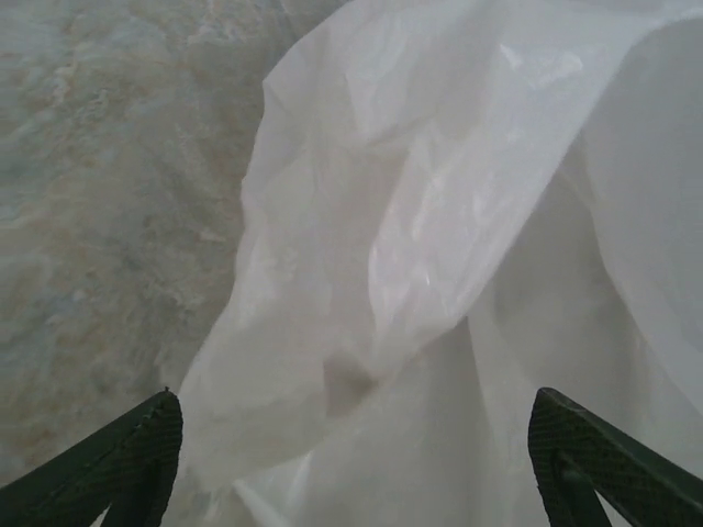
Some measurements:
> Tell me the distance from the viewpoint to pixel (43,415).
Approx. 189 millimetres
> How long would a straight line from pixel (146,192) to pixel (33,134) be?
Approx. 72 millimetres
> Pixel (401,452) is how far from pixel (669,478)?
Approx. 188 millimetres
